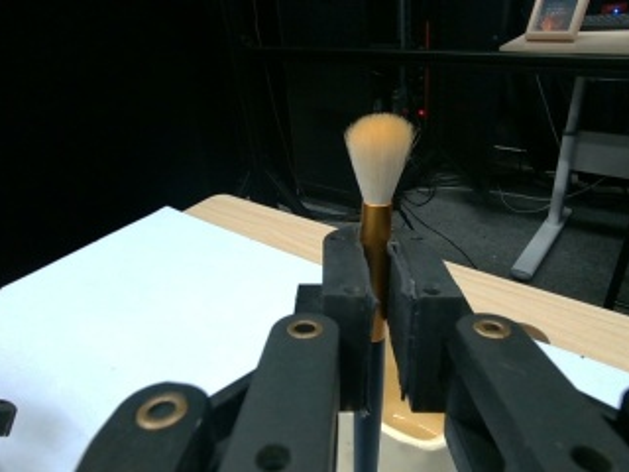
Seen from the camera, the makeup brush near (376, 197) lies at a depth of 9.4 centimetres.
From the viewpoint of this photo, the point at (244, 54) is 145.7 centimetres away.
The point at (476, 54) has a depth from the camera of 94.4 centimetres.
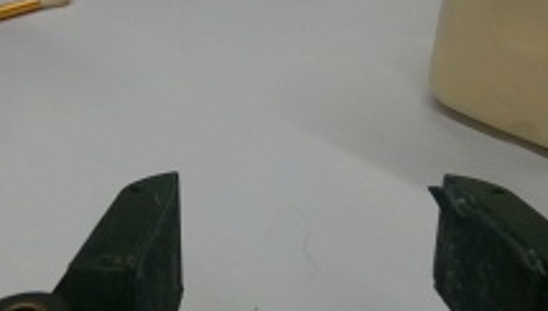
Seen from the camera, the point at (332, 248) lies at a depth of 20.0 centimetres.
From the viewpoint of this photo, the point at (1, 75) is 29.0 centimetres away.
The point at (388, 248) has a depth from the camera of 20.0 centimetres.
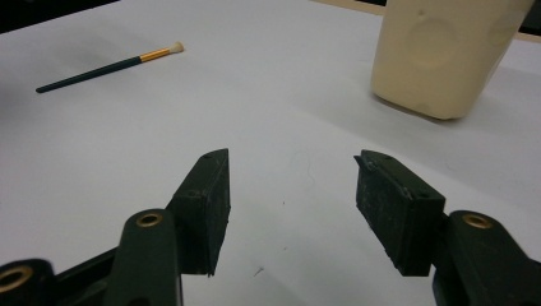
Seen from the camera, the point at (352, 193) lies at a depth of 18.0 centimetres.
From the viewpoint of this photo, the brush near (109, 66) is 31.5 centimetres away.
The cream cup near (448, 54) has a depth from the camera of 18.6 centimetres.
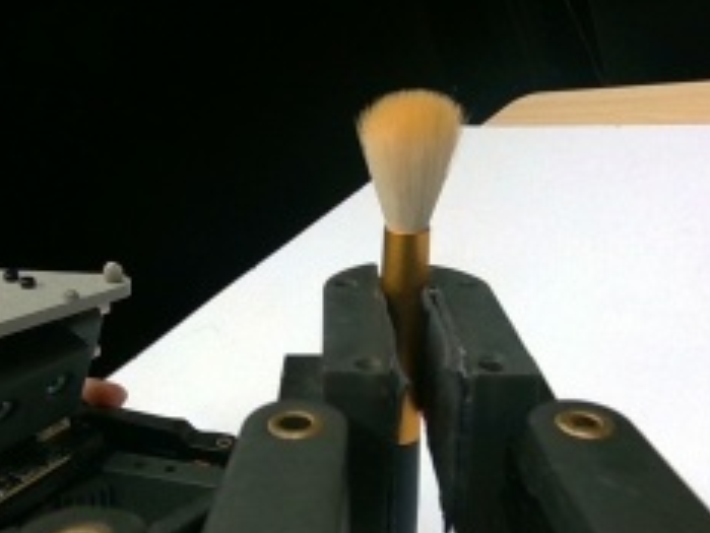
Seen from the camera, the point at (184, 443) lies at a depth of 21.0 centimetres.
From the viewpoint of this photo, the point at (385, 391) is 7.6 centimetres away.
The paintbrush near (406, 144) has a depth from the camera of 8.9 centimetres.
